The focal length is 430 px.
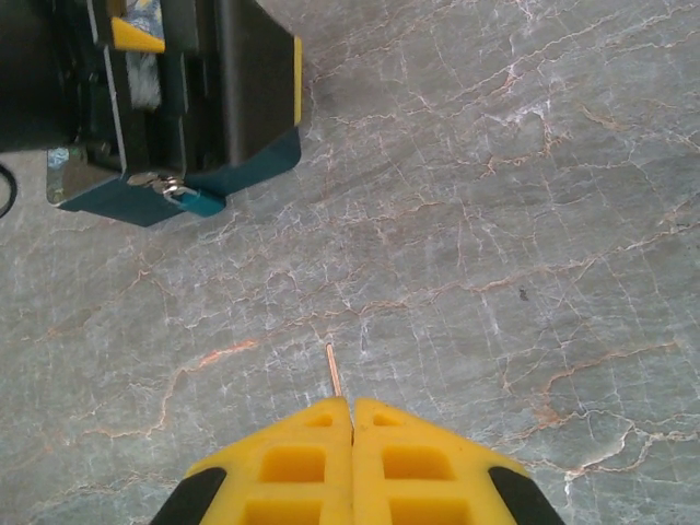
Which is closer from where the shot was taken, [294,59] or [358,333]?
[294,59]

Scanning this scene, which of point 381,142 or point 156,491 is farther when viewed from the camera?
point 156,491

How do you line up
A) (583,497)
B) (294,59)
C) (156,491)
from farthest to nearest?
(156,491), (583,497), (294,59)

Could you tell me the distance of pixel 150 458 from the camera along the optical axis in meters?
0.319

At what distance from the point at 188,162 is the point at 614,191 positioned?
0.661 ft

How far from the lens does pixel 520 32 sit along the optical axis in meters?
0.251

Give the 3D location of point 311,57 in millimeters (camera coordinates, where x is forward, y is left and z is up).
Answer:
(317, 32, 150)

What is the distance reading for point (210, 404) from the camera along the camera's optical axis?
0.994 ft

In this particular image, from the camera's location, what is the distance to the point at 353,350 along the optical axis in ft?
0.861

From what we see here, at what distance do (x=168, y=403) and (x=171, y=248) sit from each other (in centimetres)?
12.0

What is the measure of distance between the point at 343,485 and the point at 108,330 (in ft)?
1.208

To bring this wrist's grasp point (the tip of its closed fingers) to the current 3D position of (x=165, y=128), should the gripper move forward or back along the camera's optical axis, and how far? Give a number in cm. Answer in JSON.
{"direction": "forward", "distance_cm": 6.1}

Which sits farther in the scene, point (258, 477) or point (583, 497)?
point (583, 497)

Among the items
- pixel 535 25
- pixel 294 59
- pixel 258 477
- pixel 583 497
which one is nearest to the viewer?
pixel 258 477

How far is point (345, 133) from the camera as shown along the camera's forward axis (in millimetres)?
292

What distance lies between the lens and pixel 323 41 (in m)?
0.314

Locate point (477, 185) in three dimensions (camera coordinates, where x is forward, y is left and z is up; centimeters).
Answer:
(24.7, -7.1, 4.2)

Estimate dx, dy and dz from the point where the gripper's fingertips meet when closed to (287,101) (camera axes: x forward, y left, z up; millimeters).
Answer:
(88, 29, 102)

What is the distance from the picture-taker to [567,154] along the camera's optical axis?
228 mm

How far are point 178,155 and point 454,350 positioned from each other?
16.9cm

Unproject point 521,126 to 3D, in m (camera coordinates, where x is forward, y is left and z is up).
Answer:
(0.241, -0.095, 0.075)

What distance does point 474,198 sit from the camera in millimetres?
246

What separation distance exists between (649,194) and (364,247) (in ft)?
0.505

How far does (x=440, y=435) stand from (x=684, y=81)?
235mm

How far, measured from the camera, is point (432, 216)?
25.5 centimetres

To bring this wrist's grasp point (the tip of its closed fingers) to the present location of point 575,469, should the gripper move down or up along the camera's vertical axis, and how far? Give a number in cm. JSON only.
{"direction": "down", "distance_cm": 6.6}

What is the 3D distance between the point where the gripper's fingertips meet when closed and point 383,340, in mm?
164
